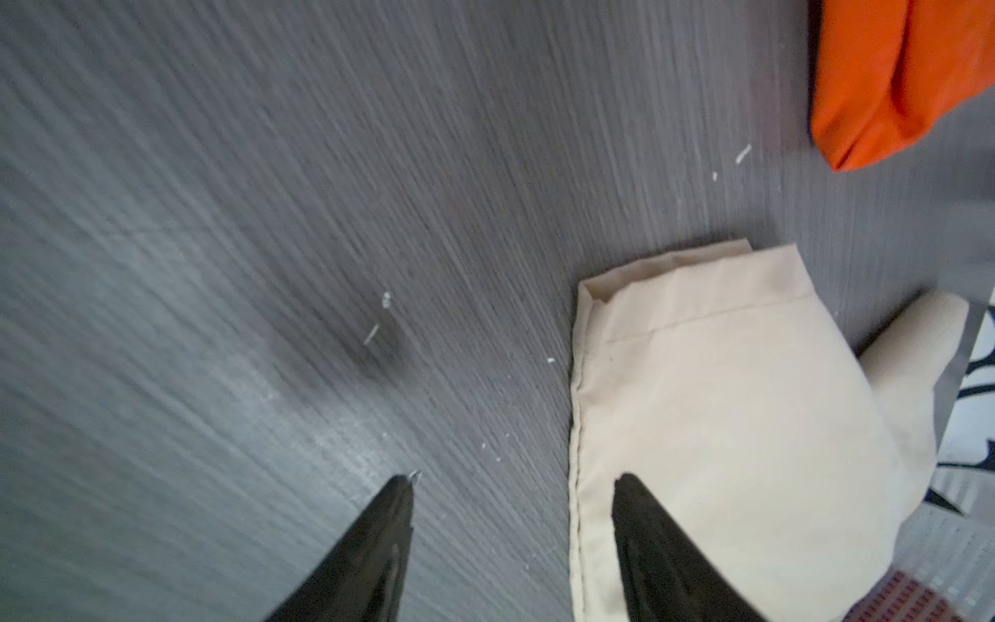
What lateral correction lines the TCP up with the orange cloth seen at [907, 55] (cm)? A rough figure will do. Write numbers in words.
Right: sixteen centimetres.
To center the gripper's aim on the orange cloth seen at [907, 55], which vertical direction in the camera picture?
Up.
From the tips of the fingers, how far forward along the approach axis is the orange cloth seen at [907, 55] (cm)? A rough figure will do. Write numbers in words.
Ten centimetres.
